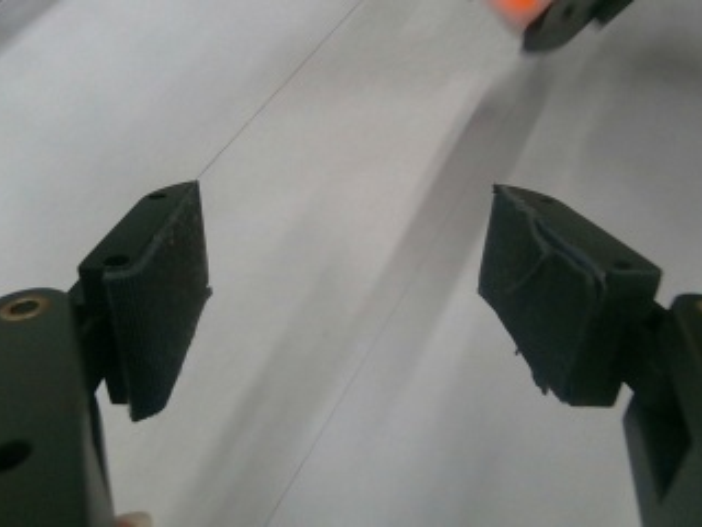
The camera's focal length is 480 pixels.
The image puts point column 448, row 330 at a depth of 172 mm.
Looking through the camera, point column 356, row 339 is about 165 mm away.
The camera is separated from point column 591, row 301 by 80 mm.
The camera is separated from point column 259, row 431 by 148 mm.
Relative to the camera, point column 251, row 185 sits at a depth of 184 mm.
Looking at point column 191, row 306 and point column 385, row 451, the camera sits closer to point column 191, row 306.
The distance from point column 191, row 306 to point column 356, row 339 is 77 mm.
